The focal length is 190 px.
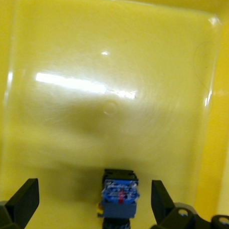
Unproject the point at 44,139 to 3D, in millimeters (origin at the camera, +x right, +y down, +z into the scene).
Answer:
(-72, 26, 199)

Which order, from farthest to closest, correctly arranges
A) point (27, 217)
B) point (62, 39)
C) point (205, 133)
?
point (205, 133)
point (62, 39)
point (27, 217)

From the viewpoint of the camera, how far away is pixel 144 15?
20.1cm

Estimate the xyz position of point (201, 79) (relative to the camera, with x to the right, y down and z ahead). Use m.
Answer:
(0.095, -0.038, 0.212)

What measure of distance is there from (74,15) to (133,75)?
86mm

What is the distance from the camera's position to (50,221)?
207 millimetres

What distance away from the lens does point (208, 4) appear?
0.650 ft

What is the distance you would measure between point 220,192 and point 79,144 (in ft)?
0.504

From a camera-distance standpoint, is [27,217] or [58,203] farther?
[58,203]

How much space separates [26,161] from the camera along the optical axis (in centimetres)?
19.9

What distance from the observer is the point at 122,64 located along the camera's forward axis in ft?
0.664

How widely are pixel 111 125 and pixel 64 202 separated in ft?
0.319

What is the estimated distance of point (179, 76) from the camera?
20.9cm

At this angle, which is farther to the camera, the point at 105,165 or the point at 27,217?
the point at 105,165

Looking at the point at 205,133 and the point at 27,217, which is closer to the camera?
the point at 27,217

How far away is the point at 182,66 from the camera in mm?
209

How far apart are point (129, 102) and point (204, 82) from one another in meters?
0.085

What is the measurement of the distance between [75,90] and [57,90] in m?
0.018

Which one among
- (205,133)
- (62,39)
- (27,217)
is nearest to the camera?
(27,217)

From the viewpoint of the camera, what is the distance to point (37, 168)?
0.658 feet

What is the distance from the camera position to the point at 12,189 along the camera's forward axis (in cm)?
20.0

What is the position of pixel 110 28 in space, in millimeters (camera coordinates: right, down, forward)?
(-4, -88, 199)
